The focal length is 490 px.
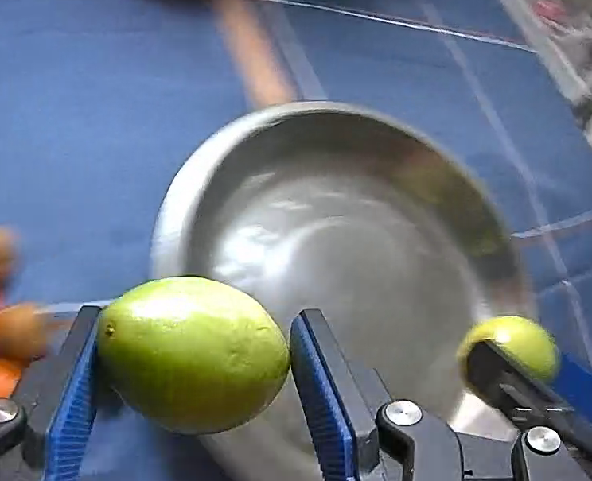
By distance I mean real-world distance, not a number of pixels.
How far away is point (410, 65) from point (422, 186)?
0.138m

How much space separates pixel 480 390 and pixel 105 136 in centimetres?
22.0

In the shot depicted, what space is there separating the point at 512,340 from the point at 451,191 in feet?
0.514

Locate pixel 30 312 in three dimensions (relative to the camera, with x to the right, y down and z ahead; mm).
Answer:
(-109, 33, 182)

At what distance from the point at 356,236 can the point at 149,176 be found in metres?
0.127

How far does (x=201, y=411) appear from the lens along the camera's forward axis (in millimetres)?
108

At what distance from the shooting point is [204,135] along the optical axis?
272 mm

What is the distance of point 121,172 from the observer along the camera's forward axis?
0.243 m

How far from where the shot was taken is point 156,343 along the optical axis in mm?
105

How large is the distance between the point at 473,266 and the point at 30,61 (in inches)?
12.25

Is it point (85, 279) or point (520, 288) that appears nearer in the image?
point (85, 279)

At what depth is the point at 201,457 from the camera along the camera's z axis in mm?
206

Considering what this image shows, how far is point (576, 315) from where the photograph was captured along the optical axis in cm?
36.2

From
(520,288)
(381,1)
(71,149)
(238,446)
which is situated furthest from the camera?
(381,1)

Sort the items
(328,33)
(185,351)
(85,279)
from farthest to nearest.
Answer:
(328,33), (85,279), (185,351)

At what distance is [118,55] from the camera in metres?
0.273

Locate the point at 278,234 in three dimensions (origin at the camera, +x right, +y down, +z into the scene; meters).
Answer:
(-0.010, -0.003, 0.273)

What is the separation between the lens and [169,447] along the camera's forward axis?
20.2 centimetres

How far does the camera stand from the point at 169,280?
0.117m

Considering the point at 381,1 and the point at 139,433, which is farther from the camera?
the point at 381,1

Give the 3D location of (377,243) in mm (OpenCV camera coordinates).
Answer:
(51, 3, 301)

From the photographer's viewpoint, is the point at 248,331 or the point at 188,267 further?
the point at 188,267

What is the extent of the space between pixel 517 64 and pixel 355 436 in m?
0.542
